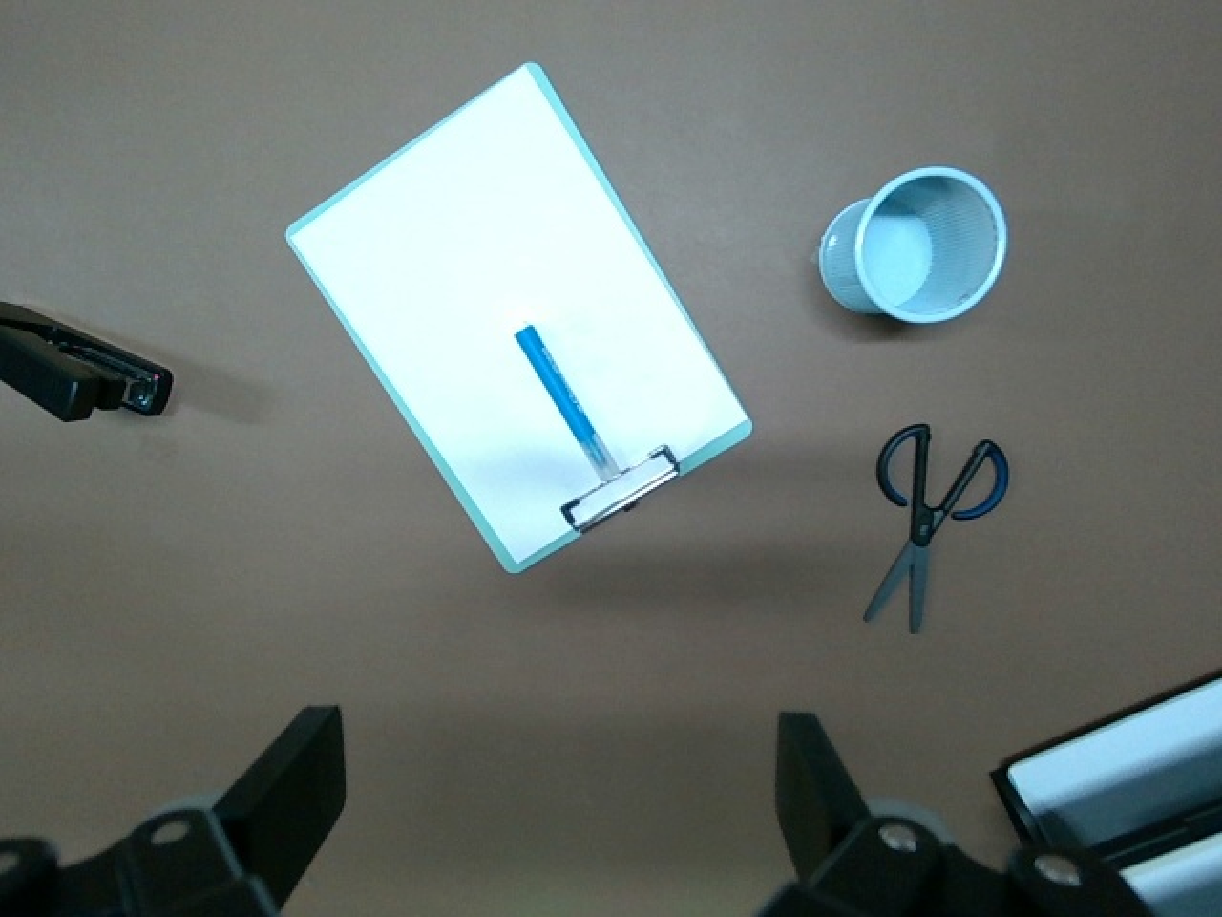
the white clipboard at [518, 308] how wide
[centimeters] Roughly 22.1 cm.
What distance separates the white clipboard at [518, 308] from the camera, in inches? Roughly 21.4 in.
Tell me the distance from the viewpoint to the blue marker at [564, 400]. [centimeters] Roughly 53.6 cm.
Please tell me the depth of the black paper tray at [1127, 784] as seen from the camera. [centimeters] Roughly 56.6 cm.
